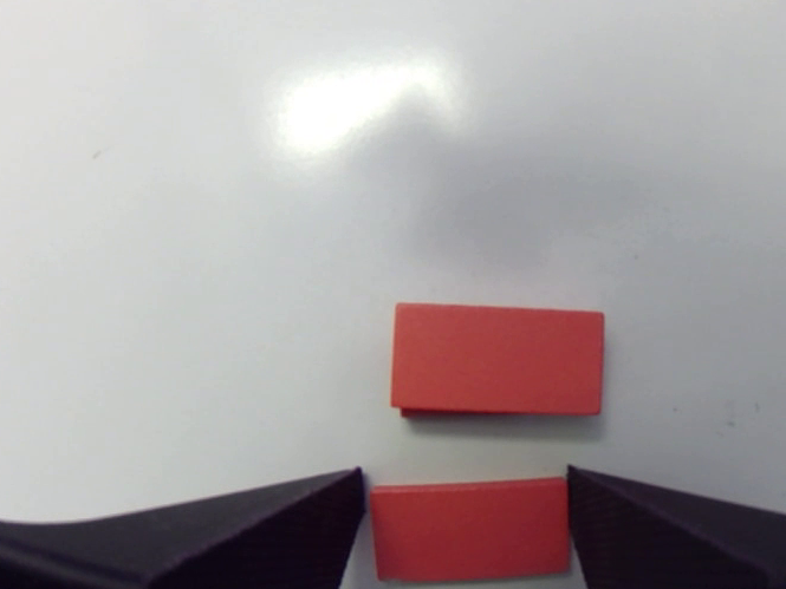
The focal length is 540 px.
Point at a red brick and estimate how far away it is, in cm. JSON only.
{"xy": [469, 529], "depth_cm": 11.4}
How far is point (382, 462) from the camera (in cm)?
11.4
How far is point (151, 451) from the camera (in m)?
0.115
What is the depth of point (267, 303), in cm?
11.6
